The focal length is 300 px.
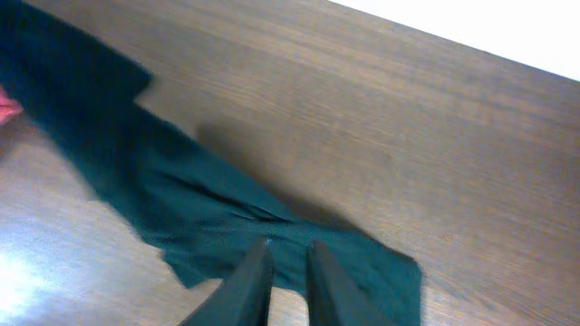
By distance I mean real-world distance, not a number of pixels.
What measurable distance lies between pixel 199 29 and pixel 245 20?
0.263 feet

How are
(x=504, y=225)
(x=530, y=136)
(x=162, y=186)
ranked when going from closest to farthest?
(x=162, y=186), (x=504, y=225), (x=530, y=136)

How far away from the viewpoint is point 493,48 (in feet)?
1.679

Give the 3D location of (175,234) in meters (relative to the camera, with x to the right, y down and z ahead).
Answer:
(-0.151, 0.099, 0.395)

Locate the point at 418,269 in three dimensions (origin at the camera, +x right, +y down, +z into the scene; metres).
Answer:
(0.183, 0.151, 0.409)

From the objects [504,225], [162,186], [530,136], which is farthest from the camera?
[530,136]

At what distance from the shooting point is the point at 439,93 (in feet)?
1.618

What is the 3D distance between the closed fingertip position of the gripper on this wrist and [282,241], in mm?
315

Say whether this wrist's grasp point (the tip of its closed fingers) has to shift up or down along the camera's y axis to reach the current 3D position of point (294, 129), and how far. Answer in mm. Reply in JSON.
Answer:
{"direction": "up", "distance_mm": 85}

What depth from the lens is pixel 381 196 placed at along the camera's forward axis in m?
0.438

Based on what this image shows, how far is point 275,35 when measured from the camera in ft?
1.675

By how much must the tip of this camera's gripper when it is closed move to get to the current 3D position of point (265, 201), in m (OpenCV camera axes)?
(-0.030, 0.020, 0.316)

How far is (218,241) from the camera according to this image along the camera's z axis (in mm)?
398

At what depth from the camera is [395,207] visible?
1.425ft

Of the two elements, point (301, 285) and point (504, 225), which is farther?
point (504, 225)

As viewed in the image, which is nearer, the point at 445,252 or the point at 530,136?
the point at 445,252

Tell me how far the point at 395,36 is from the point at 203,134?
14.80 inches

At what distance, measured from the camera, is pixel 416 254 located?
416 mm

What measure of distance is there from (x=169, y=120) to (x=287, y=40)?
0.242 metres

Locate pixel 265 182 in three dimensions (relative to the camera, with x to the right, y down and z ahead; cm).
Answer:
(-3.1, 3.0, 43.5)

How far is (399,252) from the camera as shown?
1.365ft

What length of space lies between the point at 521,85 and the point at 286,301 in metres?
0.530

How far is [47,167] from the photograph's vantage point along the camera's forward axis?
425mm

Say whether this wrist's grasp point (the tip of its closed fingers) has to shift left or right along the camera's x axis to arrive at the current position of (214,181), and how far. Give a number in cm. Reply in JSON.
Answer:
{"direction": "left", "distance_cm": 9.9}

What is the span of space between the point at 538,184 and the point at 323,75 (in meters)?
0.380

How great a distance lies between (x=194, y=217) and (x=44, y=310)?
21.8 cm

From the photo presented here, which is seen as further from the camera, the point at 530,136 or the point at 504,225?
the point at 530,136
